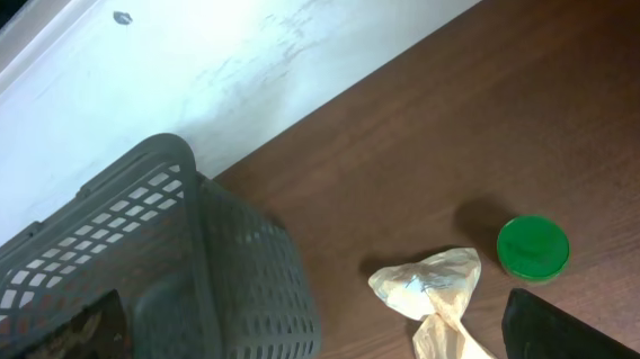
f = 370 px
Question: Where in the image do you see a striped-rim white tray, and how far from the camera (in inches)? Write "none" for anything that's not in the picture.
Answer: none

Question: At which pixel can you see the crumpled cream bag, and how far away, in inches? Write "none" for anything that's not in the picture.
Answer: (434, 299), 16.3 inches

